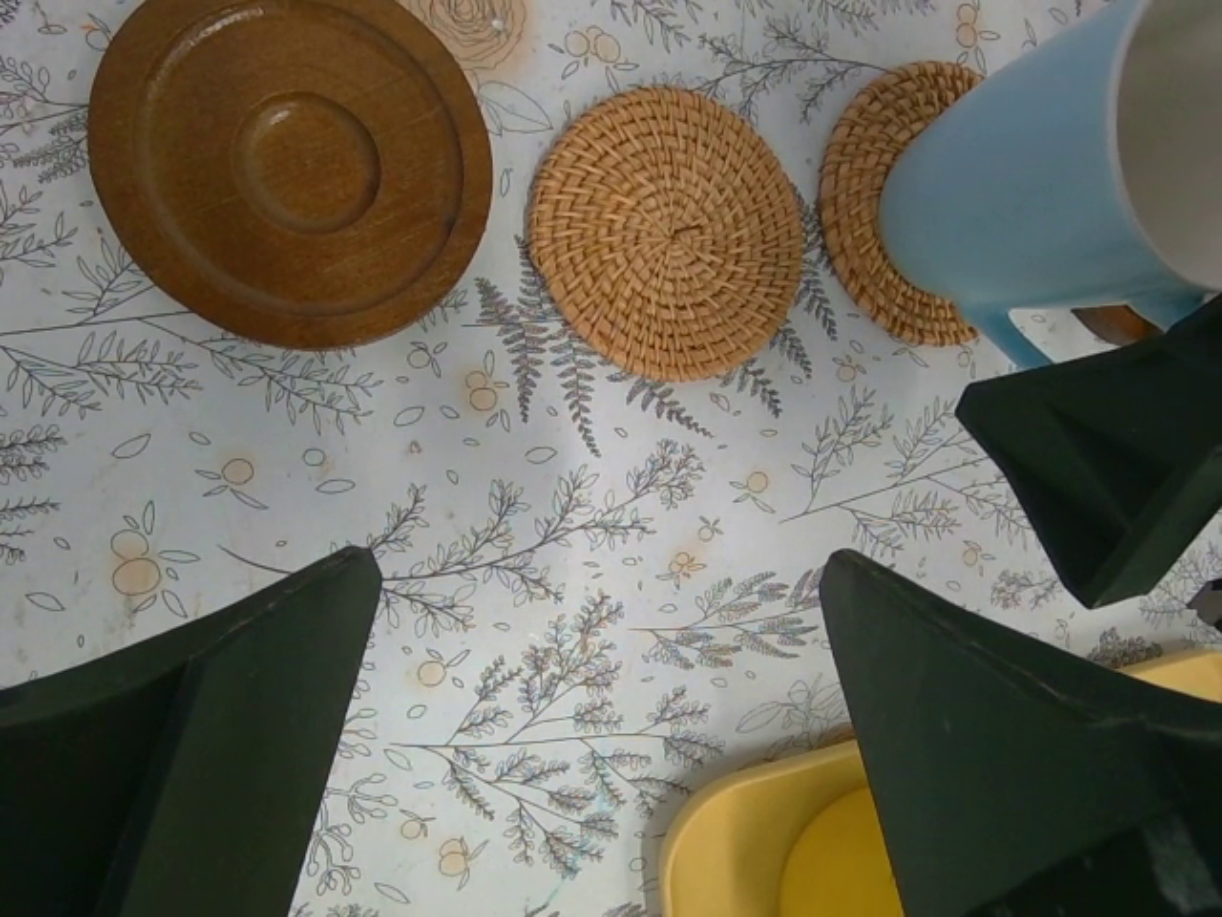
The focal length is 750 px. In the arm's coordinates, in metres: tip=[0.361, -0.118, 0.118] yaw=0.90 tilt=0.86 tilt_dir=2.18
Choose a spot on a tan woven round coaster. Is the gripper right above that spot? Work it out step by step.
Tan woven round coaster: at (852, 191)
Spot straight below the gripper: (501, 505)
Offset right in the image ≈ 0.130 m
Offset up in the image ≈ 0.113 m
Image right, in the arm's axes = (cos(yaw), sin(yaw)) = (cos(0.90), sin(0.90)) = (0.622, 0.783)
Image up, in the arm's axes = (-sin(yaw), cos(yaw)) = (-0.783, 0.622)
Move = offset right × image right + offset up × image up = 0.130 × (0.622, 0.783) + 0.113 × (-0.783, 0.622) = (-0.008, 0.172) m
New position = tip + move = (0.361, -0.118) + (-0.008, 0.172) = (0.353, 0.054) m
Distance to move = √((-0.008)² + 0.172²) = 0.172 m
Lined up (within 0.02 m)? 0.172 ≥ 0.02, so no
